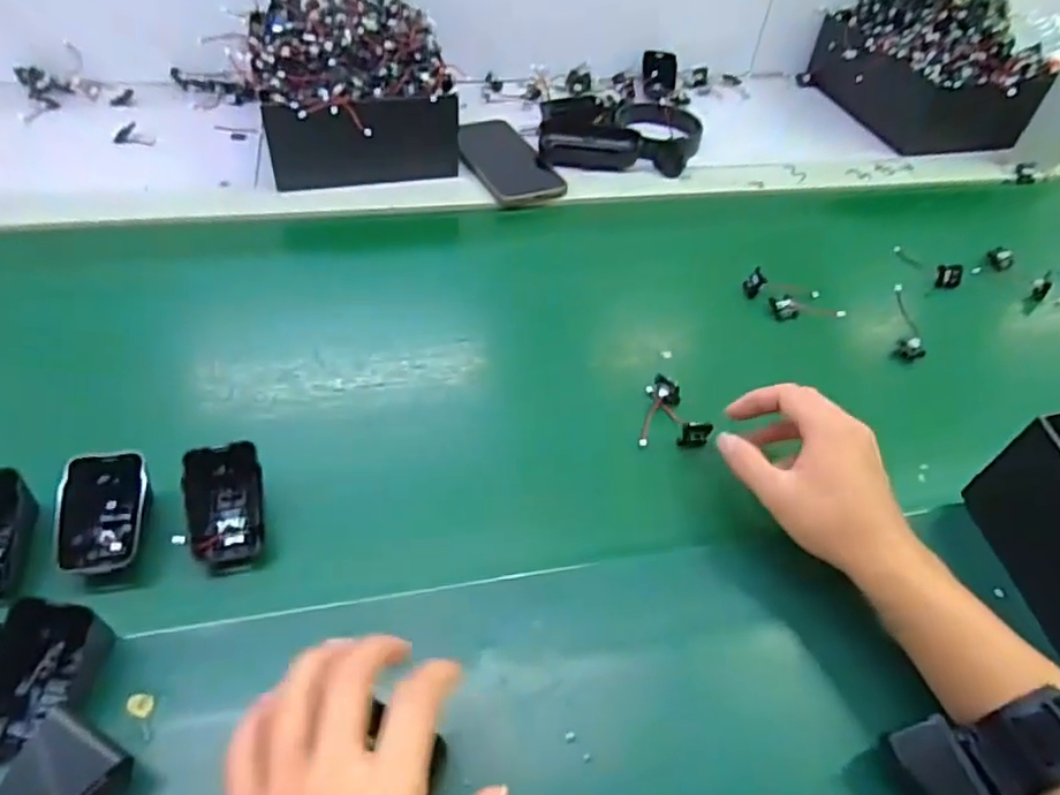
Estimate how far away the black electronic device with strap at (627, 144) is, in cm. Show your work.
Opposite edges: (539, 128), (699, 143)
Actual size ≈ 18.0 cm
Apparent size = √((699 − 539)² + (143 − 128)²) = 161 px
Focal length ≈ 700 px
Depth = focal length × actual size / apparent size = 700 × 18.0 / 161 = 78.3 cm
